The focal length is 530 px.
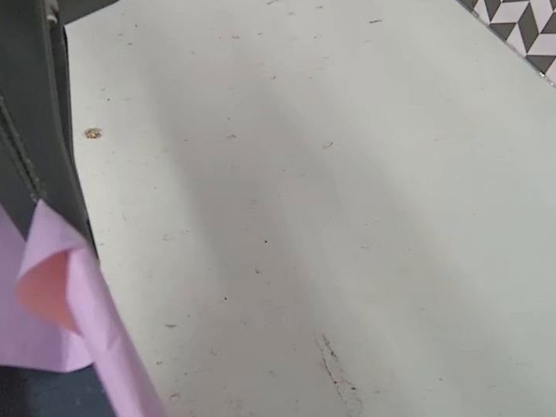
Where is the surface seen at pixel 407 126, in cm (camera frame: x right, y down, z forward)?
(9.3, -6.1, 43.2)

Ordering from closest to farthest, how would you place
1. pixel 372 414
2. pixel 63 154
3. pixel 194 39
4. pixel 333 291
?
pixel 63 154 < pixel 372 414 < pixel 333 291 < pixel 194 39

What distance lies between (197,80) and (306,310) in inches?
7.89

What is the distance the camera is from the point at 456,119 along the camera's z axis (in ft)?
1.48

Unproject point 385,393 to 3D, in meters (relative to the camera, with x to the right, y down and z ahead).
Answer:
(0.048, 0.083, 0.283)

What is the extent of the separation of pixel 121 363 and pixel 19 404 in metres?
0.03

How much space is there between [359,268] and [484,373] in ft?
0.25

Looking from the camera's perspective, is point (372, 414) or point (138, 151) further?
point (138, 151)

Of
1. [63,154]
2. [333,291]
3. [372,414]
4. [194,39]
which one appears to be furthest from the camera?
[194,39]

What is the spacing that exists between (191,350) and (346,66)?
289 millimetres

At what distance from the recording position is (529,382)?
0.31 metres

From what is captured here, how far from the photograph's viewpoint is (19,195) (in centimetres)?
9.7

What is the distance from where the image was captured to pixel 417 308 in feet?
1.05

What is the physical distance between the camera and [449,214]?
1.238ft

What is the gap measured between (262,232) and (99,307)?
25.1 cm

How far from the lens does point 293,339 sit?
28.8 centimetres

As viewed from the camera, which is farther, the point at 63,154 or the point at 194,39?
the point at 194,39

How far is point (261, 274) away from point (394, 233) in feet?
0.31

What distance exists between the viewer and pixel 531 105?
490 millimetres

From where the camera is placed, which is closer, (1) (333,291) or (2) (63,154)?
(2) (63,154)

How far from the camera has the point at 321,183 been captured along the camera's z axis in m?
0.37

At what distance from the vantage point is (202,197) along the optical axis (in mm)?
336

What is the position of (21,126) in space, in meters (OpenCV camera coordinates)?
(-0.051, -0.015, 0.096)
